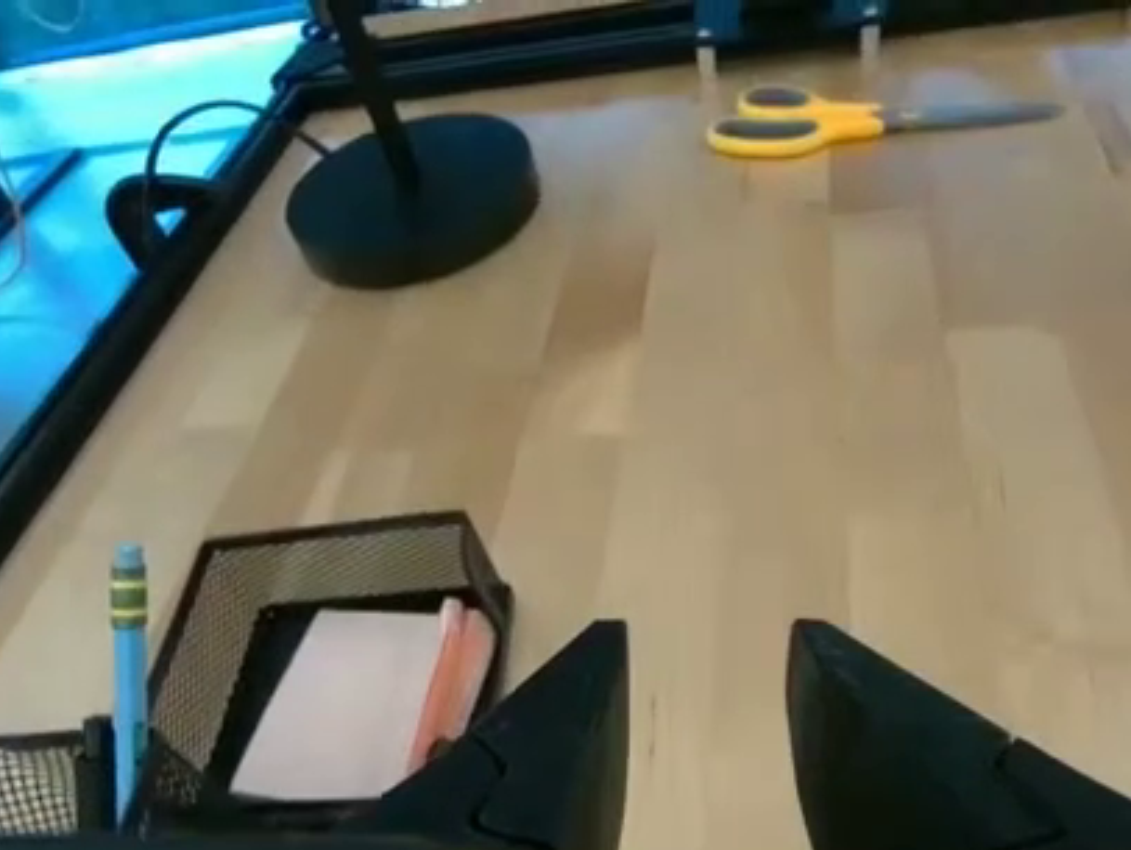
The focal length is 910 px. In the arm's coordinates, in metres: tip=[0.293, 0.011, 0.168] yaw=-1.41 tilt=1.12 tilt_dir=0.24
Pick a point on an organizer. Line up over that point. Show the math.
Organizer: pixel (396, 561)
Where the gripper would land: below the image
Offset right in the image ≈ -0.117 m
Offset up in the image ≈ 0.158 m
Image right, in the arm's axes = (cos(yaw), sin(yaw)) = (cos(-1.41), sin(-1.41)) = (0.160, -0.987)
Image up, in the arm's axes = (-sin(yaw), cos(yaw)) = (0.987, 0.160)
Move = offset right · image right + offset up · image up = -0.117 · (0.160, -0.987) + 0.158 · (0.987, 0.160) = (0.137, 0.141) m
Goal = tip + move = (0.293, 0.011) + (0.137, 0.141) = (0.430, 0.152) m
Distance to move = √(0.137² + 0.141²) = 0.197 m
Lined up already (within 0.02 m)? 0.197 ≥ 0.02, so no
